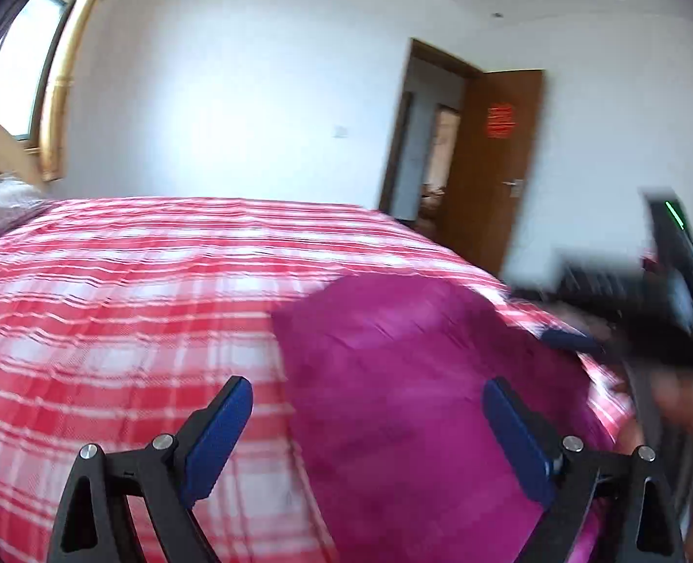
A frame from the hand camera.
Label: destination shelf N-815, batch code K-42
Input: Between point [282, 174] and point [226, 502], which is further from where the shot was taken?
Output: Point [282, 174]
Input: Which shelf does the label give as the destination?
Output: The label gives shelf N-815 as the destination.
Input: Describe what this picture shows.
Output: A gripper with dark jaws is near a magenta cloth on a red and white plaid surface, in a room with pale walls and an open door.
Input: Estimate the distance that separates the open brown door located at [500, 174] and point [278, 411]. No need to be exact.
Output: 9 feet
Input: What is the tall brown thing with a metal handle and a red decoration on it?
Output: A door
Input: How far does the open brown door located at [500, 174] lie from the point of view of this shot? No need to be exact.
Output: 7 feet
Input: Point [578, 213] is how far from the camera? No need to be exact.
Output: 5 feet
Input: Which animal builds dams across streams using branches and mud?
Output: The beaver builds dams using branches and mud.
